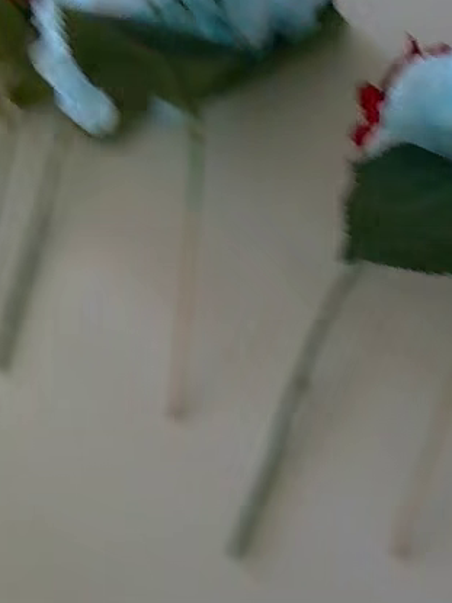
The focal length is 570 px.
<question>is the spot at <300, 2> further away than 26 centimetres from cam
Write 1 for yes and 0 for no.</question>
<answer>1</answer>
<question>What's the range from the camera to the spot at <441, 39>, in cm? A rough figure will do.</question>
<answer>35 centimetres.</answer>
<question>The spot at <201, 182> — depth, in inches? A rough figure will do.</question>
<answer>15 inches.</answer>
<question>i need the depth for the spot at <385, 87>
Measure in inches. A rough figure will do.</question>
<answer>14 inches.</answer>
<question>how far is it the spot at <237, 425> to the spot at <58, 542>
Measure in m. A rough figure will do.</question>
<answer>0.15 metres.</answer>
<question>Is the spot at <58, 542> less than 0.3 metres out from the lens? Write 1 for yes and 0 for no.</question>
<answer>0</answer>
